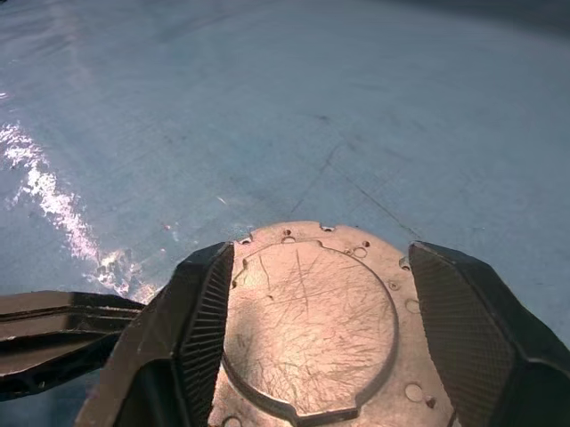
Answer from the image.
Of pixel 178,149 and the lid at 311,321, which is a longer way from the camera? Reply in plain English.
Comparing the lid at 311,321 and pixel 178,149, the more distant object is pixel 178,149.
Give the depth of pixel 355,233 relative to the camera. Reply in plain English.
From where the picture was taken, pixel 355,233 is about 5.3 inches away.
Depth reading at pixel 224,151? Reply in plain English.
Pixel 224,151 appears at a camera distance of 9.9 inches.
For the log: distance between pixel 355,233 and pixel 224,151? Reply in plain English.
Between pixel 355,233 and pixel 224,151, the distance is 5.7 inches.
